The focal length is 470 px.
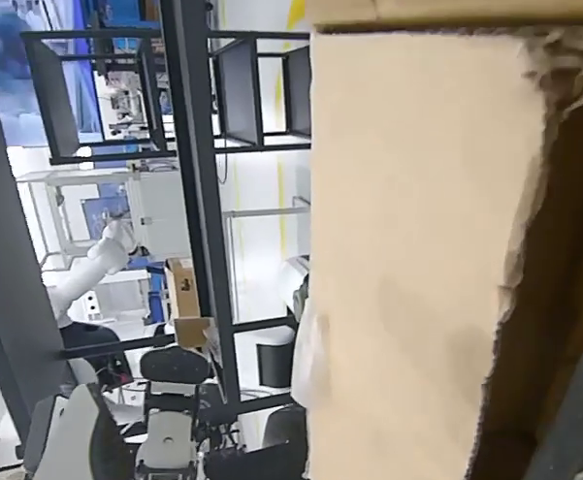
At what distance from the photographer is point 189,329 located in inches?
36.83

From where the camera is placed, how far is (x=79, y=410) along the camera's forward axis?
0.343ft

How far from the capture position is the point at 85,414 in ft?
0.337

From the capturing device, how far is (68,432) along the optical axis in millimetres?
99

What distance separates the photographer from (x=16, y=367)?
721 mm

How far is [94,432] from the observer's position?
0.097m

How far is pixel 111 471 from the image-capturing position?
0.092 metres

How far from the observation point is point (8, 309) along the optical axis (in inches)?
29.10

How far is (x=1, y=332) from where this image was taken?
696mm
